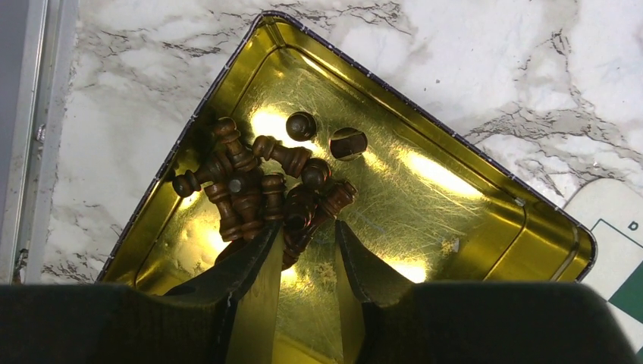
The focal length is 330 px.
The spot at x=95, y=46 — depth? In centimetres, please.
Approximately 17.4 centimetres.
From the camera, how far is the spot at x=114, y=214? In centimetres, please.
Approximately 18.9 centimetres.
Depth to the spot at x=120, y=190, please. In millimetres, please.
Approximately 187 millimetres.
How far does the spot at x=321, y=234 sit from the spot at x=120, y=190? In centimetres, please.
Approximately 11.8 centimetres.
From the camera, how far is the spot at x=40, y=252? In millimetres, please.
Approximately 202 millimetres.
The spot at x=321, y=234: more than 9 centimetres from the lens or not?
Yes.
